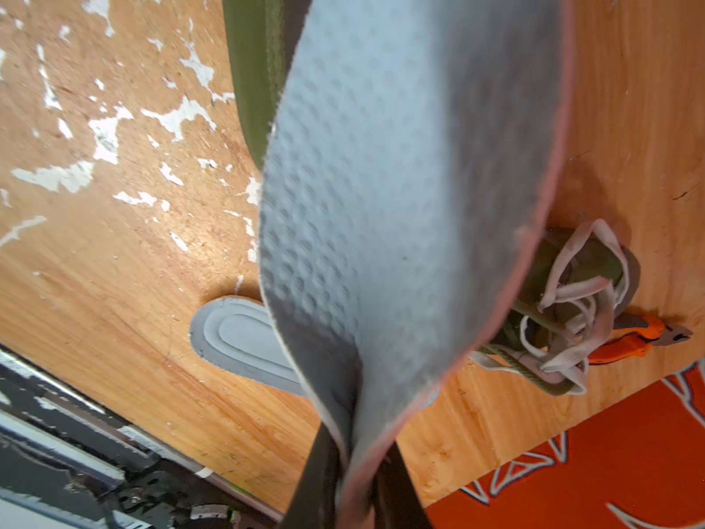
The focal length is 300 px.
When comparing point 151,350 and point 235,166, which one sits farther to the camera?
point 151,350

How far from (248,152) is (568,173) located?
0.240 metres

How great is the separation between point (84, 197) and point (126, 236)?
28mm

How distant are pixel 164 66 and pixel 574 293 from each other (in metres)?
0.267

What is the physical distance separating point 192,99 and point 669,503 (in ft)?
2.192

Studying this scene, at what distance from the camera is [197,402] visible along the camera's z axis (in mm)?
261

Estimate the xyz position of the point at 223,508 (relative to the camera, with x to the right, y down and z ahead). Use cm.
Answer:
(-14.3, 25.2, 33.4)

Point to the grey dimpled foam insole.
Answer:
(398, 206)

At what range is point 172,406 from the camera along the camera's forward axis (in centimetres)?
25.7

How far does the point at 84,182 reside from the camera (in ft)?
0.554

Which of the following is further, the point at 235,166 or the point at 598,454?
the point at 598,454

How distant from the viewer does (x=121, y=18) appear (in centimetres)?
14.1

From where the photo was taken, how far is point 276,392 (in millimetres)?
274

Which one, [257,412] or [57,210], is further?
[257,412]

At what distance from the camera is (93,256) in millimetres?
189

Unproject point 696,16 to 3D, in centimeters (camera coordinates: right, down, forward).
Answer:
(23.4, -15.7, 19.6)

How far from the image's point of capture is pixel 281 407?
28.4cm

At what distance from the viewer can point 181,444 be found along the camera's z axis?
27.9 cm
